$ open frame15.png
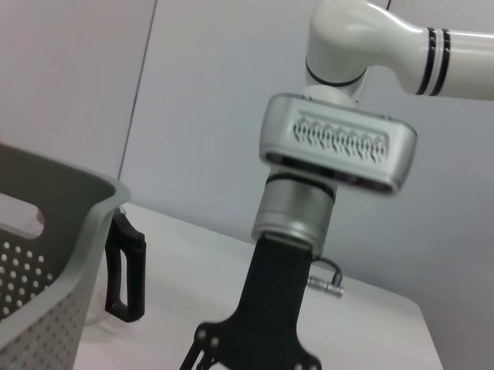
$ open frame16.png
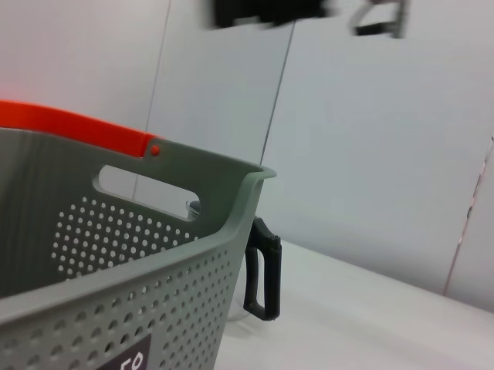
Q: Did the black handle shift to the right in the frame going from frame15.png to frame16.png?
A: Yes
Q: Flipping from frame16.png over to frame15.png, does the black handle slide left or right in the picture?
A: Left
